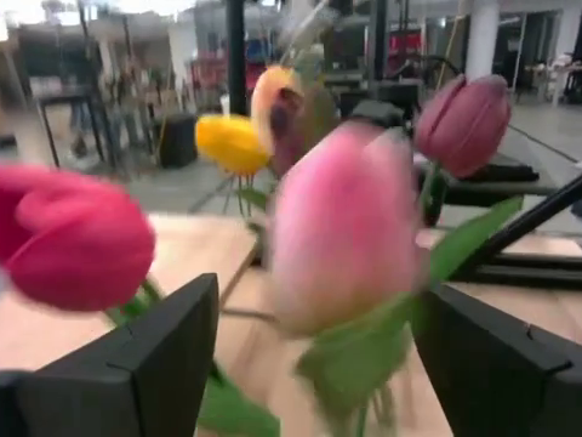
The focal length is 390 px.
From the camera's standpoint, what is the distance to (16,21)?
3.56m

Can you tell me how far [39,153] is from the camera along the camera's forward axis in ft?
12.98

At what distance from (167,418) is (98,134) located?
13.974 feet

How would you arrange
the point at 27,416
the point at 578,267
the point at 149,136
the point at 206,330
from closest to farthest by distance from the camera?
1. the point at 27,416
2. the point at 206,330
3. the point at 578,267
4. the point at 149,136

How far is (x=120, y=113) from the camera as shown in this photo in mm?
3867

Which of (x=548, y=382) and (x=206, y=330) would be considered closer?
(x=548, y=382)

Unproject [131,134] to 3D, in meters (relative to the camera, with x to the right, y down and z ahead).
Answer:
(-1.625, -0.856, 3.940)

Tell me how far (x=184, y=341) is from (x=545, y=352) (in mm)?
63

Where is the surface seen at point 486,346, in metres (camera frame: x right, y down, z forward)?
(0.036, 0.023, 0.072)

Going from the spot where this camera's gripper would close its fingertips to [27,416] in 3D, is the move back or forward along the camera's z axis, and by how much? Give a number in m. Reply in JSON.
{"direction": "back", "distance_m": 0.075}

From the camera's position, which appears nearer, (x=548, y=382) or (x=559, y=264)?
(x=548, y=382)

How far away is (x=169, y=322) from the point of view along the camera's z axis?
7.3 centimetres

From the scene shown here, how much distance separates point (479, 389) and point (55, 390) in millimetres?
71

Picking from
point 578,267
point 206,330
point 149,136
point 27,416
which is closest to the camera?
point 27,416

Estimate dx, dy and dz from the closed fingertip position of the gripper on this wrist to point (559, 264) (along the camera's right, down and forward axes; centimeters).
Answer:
(42.6, 5.3, 53.2)

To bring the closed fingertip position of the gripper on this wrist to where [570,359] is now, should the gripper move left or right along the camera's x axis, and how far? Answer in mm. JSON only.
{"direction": "right", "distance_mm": 37}

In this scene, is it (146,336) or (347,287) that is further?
(347,287)

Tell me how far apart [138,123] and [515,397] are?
4.29 m

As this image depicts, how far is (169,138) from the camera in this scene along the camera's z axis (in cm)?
393.5

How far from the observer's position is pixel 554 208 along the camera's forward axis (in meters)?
0.55

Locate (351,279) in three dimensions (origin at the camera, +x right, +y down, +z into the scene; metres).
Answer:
(0.016, 0.017, 0.109)

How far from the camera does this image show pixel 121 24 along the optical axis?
3.67 m

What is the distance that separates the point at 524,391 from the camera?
0.207 feet

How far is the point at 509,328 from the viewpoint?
0.242ft

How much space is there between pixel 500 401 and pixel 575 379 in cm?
1.6

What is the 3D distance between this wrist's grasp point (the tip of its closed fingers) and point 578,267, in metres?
0.70
